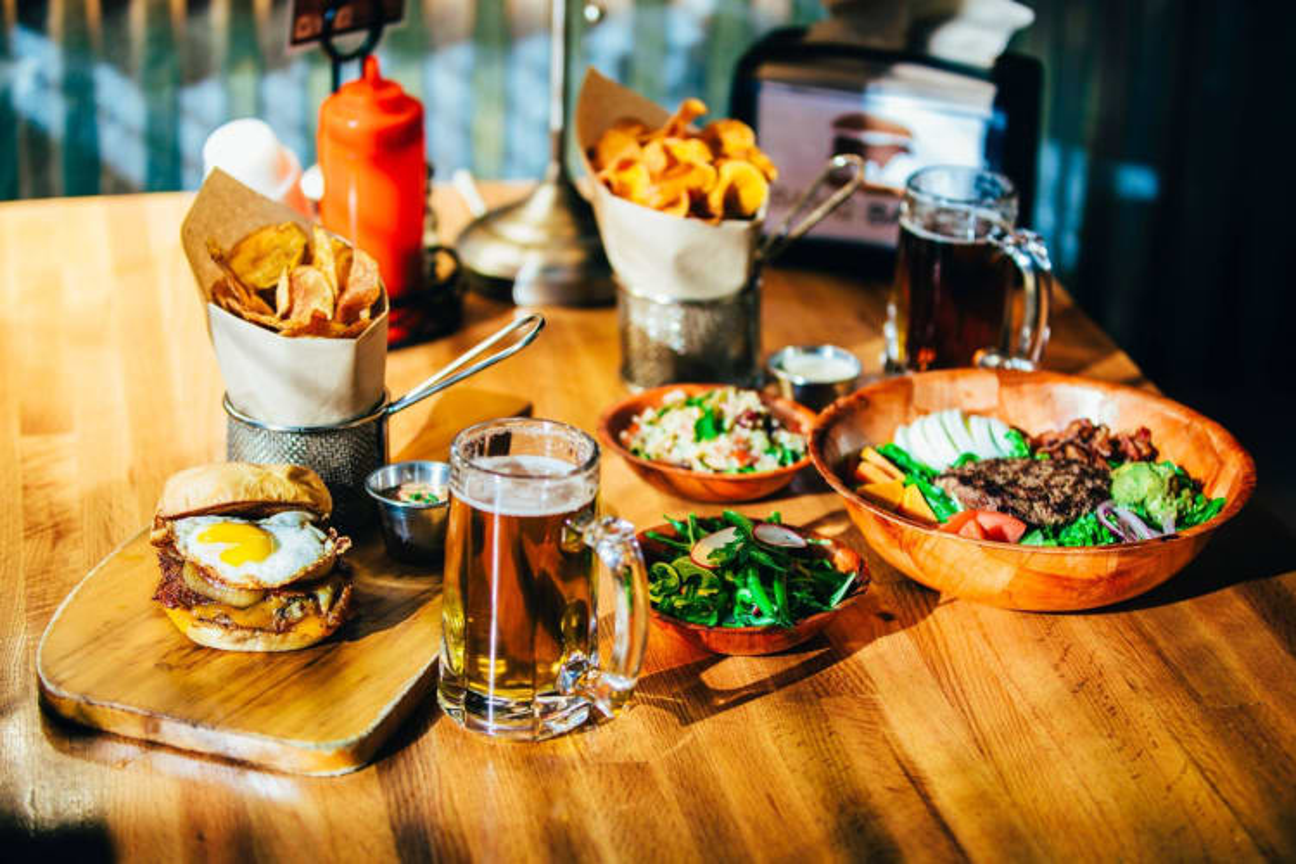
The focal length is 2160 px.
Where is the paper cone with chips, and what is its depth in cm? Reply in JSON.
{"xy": [285, 308], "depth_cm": 111.6}
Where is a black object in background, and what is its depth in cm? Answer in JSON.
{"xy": [882, 128], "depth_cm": 146.8}
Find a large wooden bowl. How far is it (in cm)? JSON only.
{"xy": [1029, 415], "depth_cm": 123.9}
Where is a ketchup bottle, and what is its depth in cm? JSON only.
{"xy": [375, 177], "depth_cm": 131.6}
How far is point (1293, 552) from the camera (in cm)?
118.6
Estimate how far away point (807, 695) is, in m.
1.046
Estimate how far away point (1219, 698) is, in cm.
105.5
